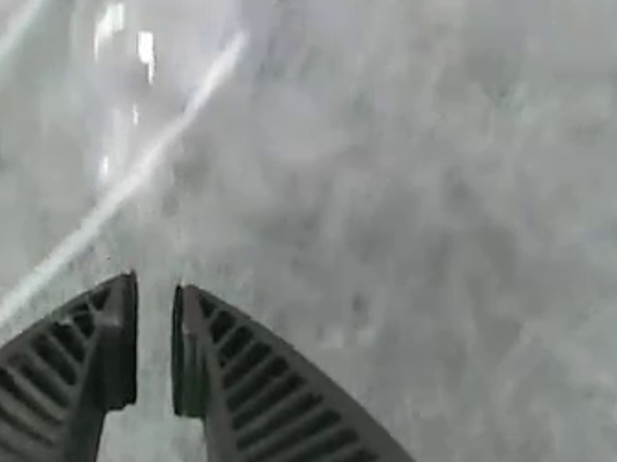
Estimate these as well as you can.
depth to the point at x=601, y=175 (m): 0.21
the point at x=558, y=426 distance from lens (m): 0.19
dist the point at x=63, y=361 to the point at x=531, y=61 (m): 0.14
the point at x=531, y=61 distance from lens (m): 0.21
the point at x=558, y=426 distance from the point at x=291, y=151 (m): 0.08
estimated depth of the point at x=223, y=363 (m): 0.11
